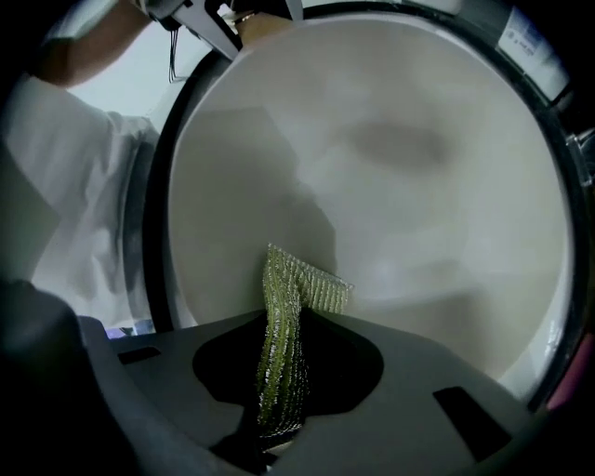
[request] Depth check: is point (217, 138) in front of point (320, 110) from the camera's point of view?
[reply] yes
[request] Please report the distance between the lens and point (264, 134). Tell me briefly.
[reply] It's 11.6 centimetres away.
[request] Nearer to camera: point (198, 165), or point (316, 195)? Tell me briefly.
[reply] Point (198, 165) is nearer the lens.
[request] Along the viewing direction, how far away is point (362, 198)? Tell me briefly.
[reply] Looks like 12.8 centimetres.
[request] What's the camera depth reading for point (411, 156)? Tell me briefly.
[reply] The depth is 11.0 centimetres.
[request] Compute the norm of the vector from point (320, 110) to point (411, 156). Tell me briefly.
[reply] My estimate is 10.7 centimetres.
